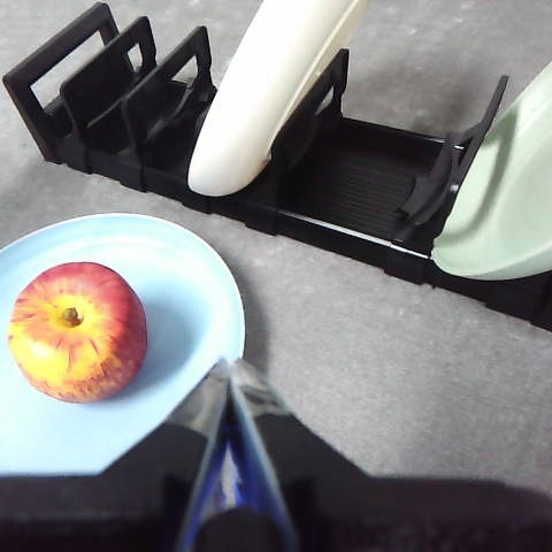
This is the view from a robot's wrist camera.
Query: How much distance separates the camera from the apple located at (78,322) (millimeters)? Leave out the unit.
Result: 260
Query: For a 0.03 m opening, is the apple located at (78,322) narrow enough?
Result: no
